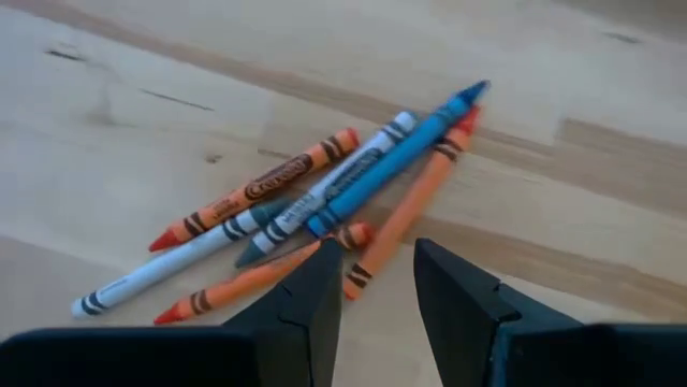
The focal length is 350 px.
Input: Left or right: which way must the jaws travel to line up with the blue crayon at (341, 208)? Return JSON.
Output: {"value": "left"}
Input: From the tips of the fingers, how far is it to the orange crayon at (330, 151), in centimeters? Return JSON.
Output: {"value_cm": 4.9}
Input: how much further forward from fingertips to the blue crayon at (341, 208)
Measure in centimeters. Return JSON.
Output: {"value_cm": 2.8}
